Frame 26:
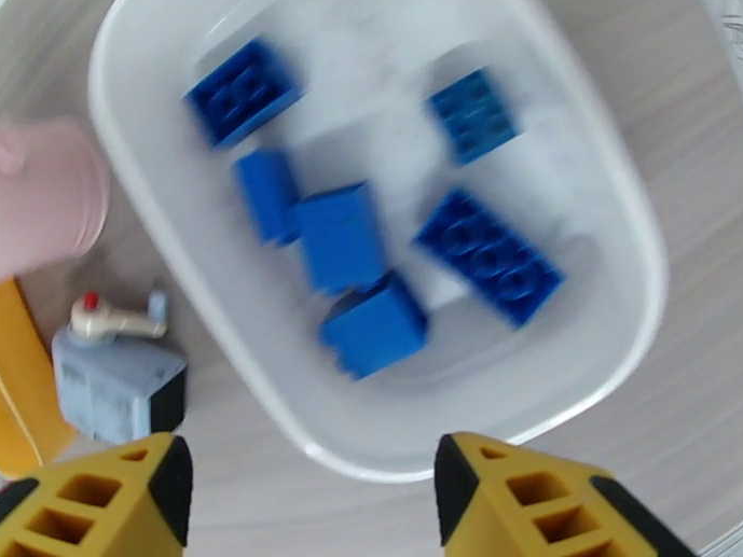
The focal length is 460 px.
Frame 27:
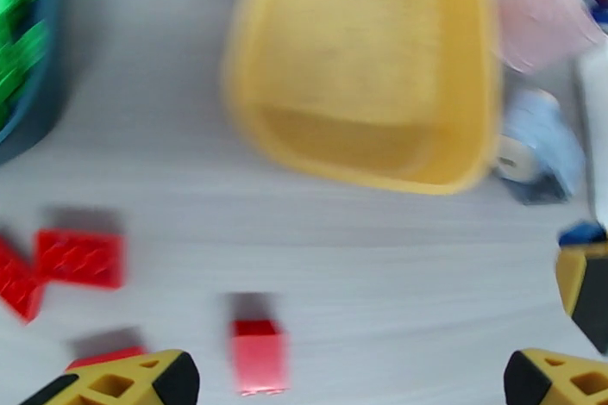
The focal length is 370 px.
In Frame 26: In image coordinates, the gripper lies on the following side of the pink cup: right.
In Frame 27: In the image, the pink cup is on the right.
